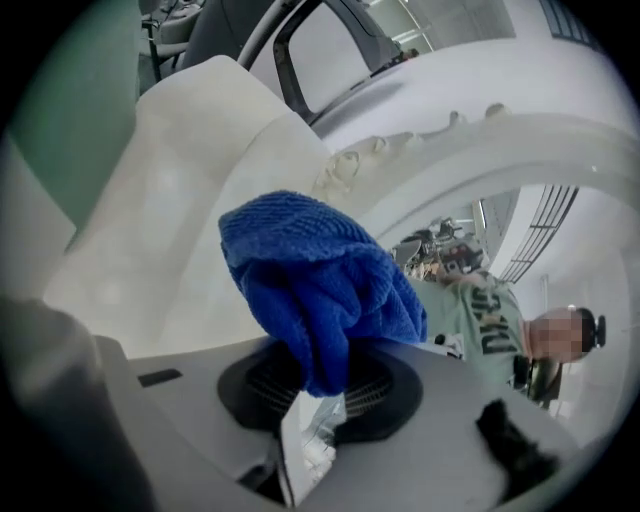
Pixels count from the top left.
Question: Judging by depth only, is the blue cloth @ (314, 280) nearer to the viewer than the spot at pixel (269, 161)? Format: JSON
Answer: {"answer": true}

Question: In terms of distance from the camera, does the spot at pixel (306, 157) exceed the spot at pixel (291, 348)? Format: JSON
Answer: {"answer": true}

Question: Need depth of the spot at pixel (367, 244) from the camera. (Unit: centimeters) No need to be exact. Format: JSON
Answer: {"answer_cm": 7}

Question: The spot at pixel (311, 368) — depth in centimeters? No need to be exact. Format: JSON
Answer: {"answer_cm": 7}

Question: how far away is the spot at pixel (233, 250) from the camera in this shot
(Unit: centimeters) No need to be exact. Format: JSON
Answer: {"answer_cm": 7}

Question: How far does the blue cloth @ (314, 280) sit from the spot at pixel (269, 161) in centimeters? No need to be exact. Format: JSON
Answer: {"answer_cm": 26}

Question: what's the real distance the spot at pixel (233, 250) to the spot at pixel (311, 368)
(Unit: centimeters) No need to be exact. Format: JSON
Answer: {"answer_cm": 8}

